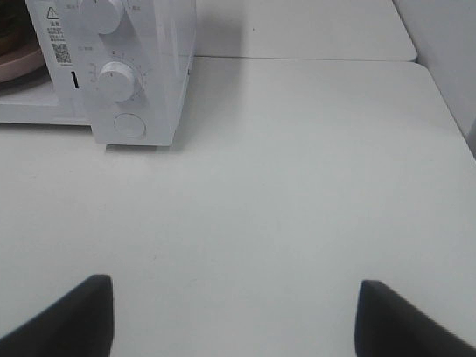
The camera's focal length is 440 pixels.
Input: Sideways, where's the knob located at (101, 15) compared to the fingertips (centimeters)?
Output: Left 11.6 cm.
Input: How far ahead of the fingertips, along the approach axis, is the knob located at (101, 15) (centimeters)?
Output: 32.9 cm.
